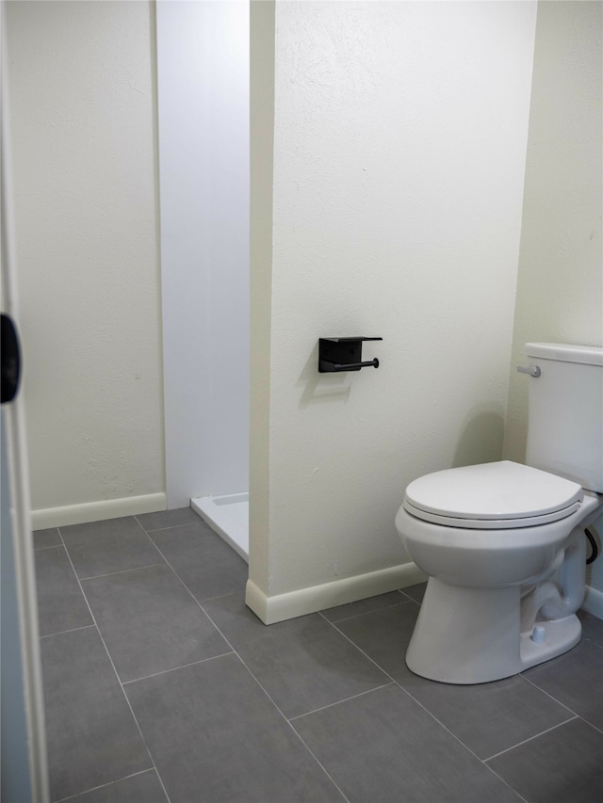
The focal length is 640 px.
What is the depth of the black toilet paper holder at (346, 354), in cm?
176.8
